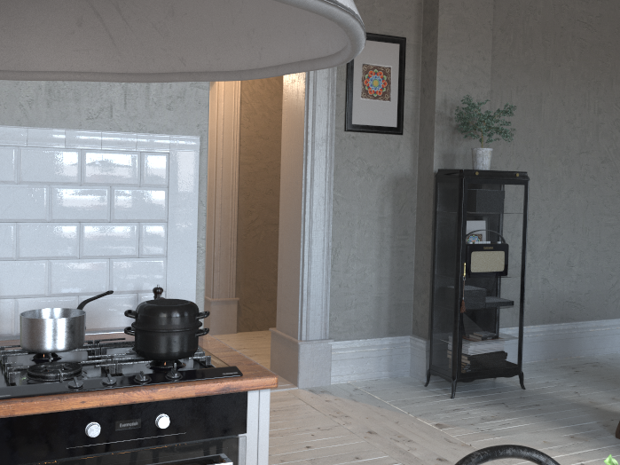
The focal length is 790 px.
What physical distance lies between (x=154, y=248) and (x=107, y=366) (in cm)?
69

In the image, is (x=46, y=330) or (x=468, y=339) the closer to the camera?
(x=46, y=330)

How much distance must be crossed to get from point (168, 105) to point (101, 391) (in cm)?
114

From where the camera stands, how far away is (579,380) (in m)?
5.54

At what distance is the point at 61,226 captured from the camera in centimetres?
257

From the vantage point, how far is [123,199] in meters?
2.64

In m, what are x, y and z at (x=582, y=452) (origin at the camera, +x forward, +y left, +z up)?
(4.06, -1.42, -1.14)

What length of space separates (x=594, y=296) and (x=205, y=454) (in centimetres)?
500

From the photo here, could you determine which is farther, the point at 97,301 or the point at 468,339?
the point at 468,339

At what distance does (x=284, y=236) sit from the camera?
5.42 meters

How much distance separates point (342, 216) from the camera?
5.28 m

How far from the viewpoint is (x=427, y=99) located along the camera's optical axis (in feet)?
17.7

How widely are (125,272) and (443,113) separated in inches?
127

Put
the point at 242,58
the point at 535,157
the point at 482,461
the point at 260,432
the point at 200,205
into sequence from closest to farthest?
the point at 242,58 < the point at 482,461 < the point at 260,432 < the point at 200,205 < the point at 535,157

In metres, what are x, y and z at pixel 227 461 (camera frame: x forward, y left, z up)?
(2.07, 0.21, -0.59)

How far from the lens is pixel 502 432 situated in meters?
4.36

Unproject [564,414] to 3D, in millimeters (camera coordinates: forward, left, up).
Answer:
(4706, -1534, -1098)

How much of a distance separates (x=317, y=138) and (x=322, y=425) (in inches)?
72.2

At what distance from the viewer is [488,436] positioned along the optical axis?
4.30 metres

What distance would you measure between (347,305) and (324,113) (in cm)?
131

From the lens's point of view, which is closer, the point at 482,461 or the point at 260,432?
the point at 482,461

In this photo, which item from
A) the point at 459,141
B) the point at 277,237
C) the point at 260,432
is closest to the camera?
the point at 260,432

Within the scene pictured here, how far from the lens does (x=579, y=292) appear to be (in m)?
6.27
